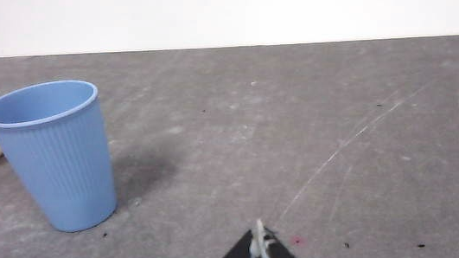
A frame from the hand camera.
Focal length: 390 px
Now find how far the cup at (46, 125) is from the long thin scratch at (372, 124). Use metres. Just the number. 0.331
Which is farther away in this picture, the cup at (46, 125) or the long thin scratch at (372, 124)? long thin scratch
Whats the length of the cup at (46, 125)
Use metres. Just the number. 0.120
